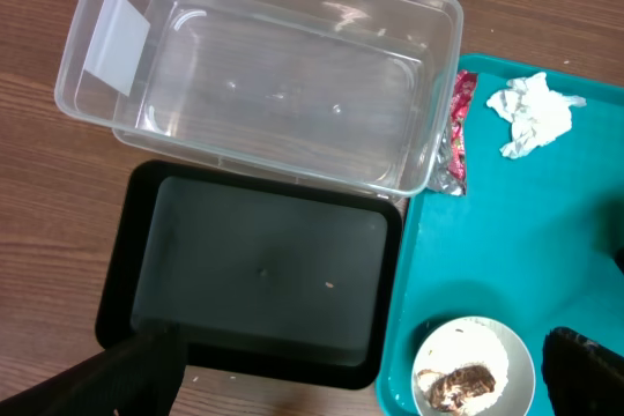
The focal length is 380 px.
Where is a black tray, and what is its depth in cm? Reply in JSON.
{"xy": [253, 259], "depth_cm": 39.7}
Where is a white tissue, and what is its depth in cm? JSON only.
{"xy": [530, 105], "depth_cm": 40.3}
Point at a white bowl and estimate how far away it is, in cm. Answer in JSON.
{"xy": [448, 351], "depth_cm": 39.1}
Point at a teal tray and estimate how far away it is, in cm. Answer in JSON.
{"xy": [507, 252], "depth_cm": 41.7}
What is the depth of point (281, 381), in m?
0.388
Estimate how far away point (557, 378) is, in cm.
8.9
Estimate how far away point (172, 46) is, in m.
0.409
